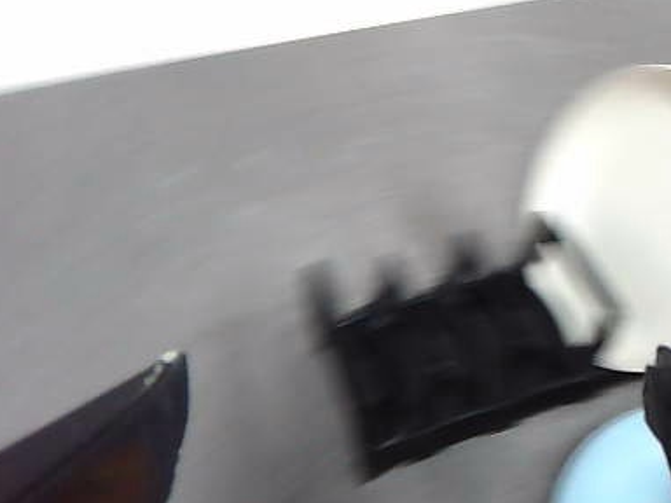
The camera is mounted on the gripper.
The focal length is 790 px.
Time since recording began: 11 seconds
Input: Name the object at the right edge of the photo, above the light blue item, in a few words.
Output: A white plate
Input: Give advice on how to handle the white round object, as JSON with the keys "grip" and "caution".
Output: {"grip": "pinch it gently by the rim", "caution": "lift it slowly clear of the black slots so it does not catch or drop"}
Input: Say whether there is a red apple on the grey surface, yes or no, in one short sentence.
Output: No, there is no red apple on the grey surface.
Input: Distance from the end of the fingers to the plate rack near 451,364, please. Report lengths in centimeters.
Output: 40.7
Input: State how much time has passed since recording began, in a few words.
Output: 11 seconds
